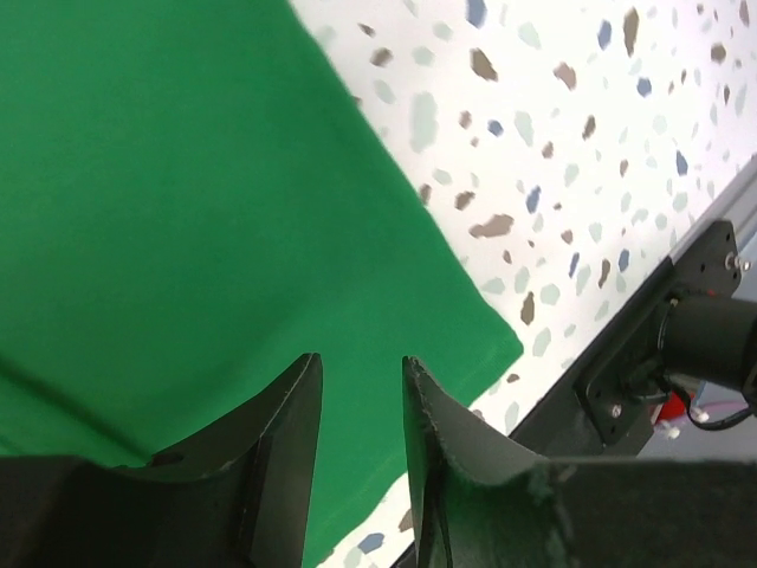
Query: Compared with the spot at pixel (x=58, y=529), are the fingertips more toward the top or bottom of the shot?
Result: Top
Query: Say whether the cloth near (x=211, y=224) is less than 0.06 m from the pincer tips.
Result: No
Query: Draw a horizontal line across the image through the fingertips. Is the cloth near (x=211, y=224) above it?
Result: Yes
